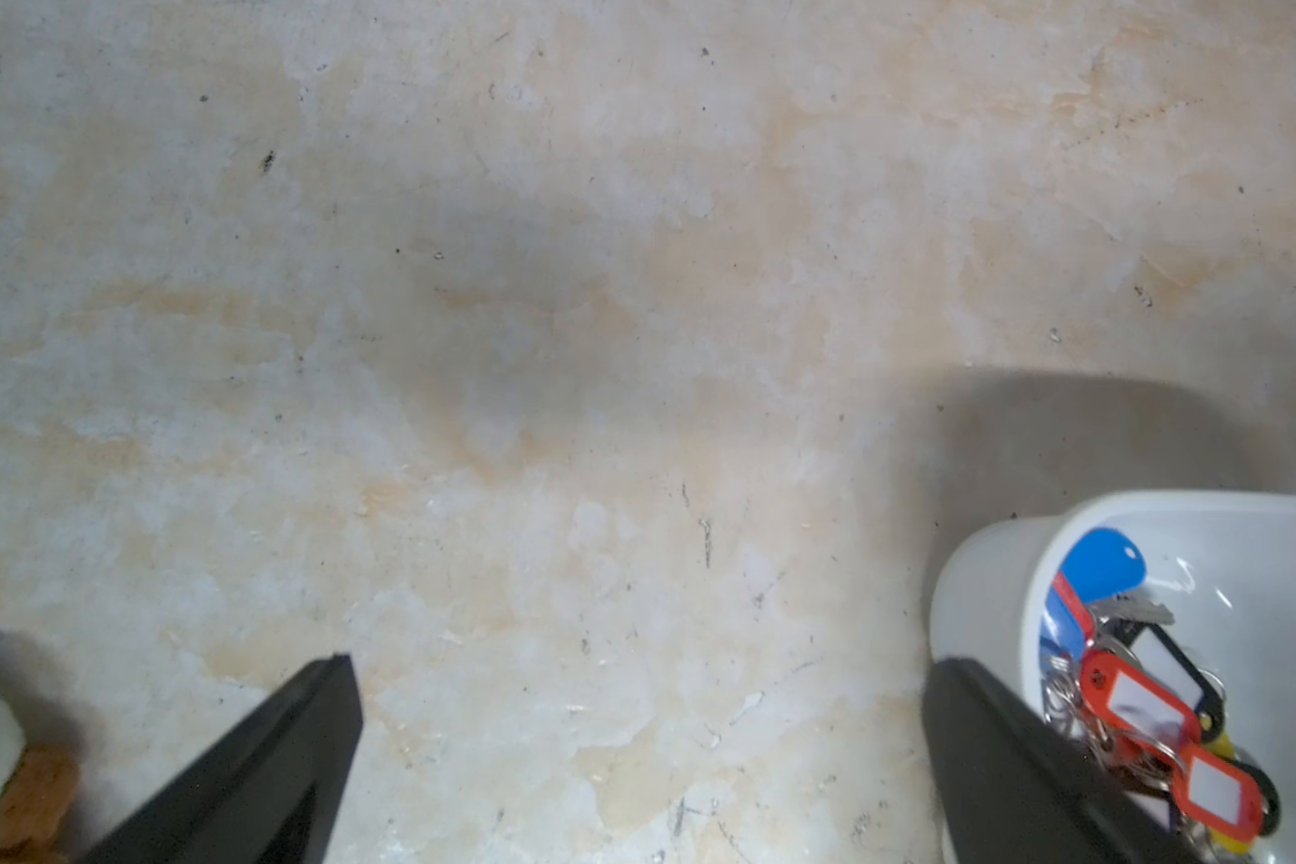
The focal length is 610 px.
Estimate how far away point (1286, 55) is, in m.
0.334
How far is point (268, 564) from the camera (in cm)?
20.2
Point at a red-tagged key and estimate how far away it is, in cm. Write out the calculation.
Pixel: (1218, 798)
Opposite edges: (1203, 824), (1234, 764)
Size in the image = √((1234 − 1203)² + (824 − 764)²) = 68 px
True size ≈ 2.2 cm
Depth = focal length × true size ÷ size in the image = 610 × 2.2 ÷ 68 = 19.7 cm
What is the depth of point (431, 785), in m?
0.196
